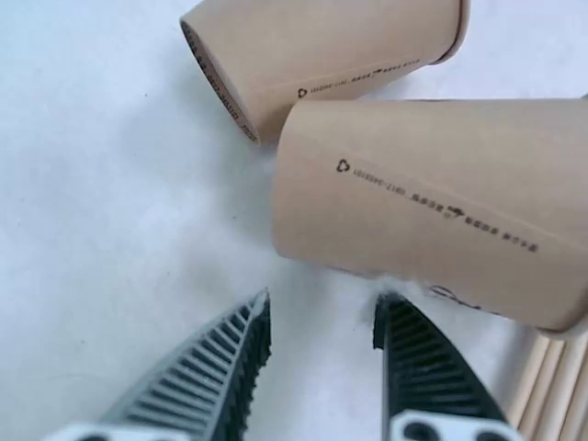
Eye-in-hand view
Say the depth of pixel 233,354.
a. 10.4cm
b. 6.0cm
a
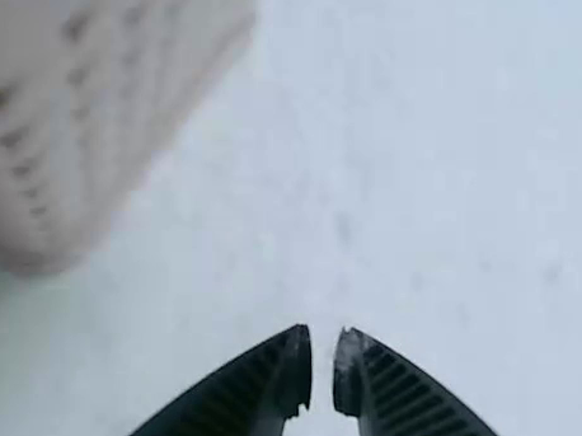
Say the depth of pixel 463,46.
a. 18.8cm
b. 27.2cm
b
